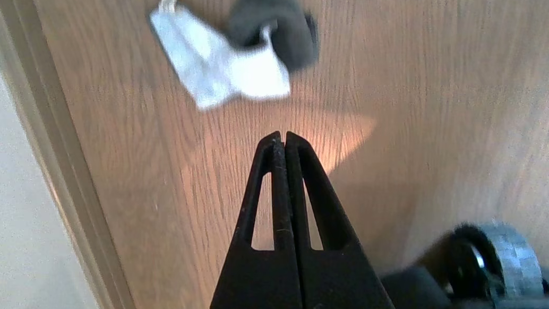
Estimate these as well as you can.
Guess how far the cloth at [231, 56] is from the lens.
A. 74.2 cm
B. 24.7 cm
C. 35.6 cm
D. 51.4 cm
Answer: C
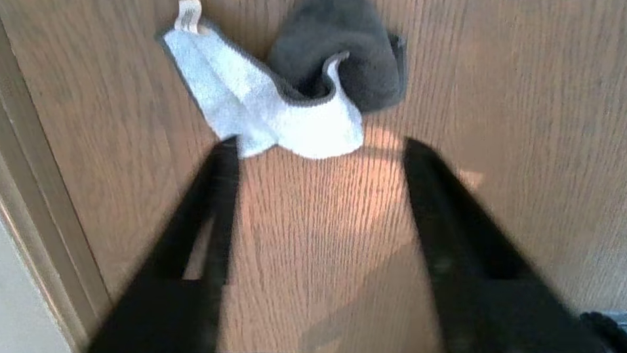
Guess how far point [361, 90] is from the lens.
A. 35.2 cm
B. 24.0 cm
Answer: A
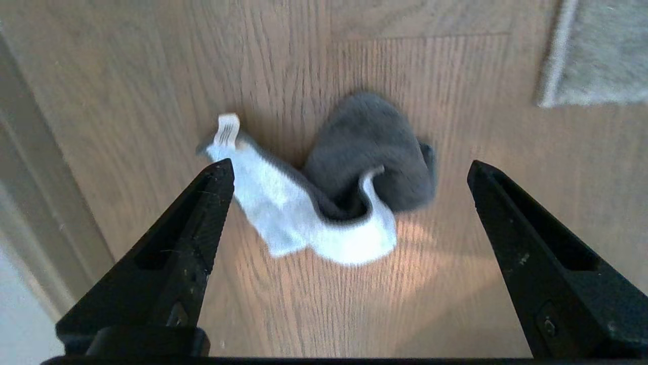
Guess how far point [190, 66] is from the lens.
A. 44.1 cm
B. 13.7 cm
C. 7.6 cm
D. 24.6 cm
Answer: D
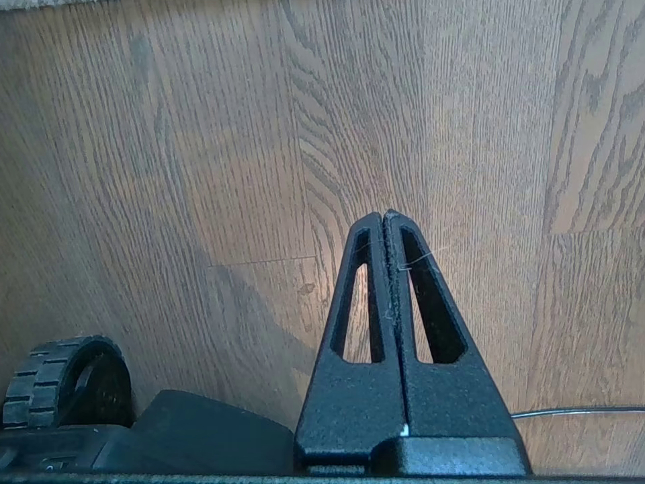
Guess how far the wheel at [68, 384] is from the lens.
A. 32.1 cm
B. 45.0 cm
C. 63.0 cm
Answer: B
